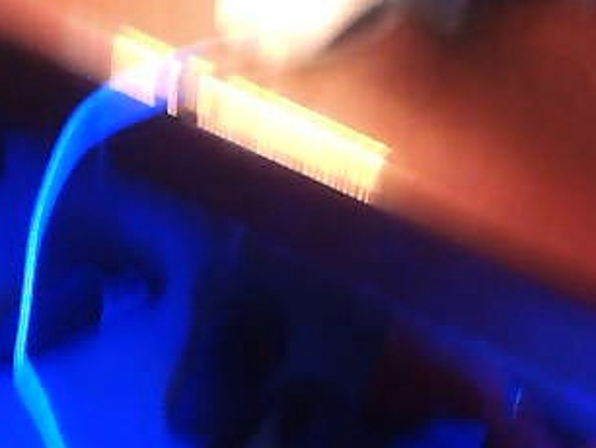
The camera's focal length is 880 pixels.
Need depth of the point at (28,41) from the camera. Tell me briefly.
392 millimetres.
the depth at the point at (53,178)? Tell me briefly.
The point at (53,178) sits about 415 millimetres away.
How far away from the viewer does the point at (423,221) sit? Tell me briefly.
It's roughly 337 millimetres from the lens.
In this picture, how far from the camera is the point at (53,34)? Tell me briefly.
About 388 millimetres from the camera.
